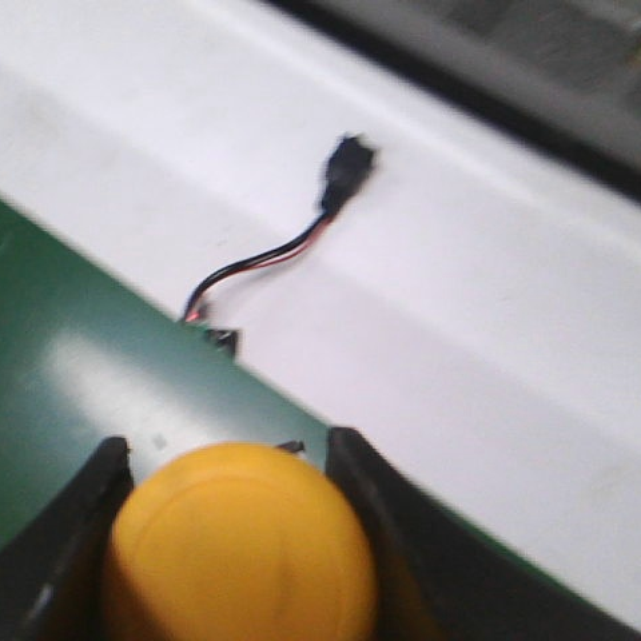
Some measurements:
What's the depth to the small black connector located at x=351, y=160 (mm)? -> about 317 mm
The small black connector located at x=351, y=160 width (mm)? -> about 20 mm
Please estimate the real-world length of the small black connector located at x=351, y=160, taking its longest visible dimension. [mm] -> about 37 mm
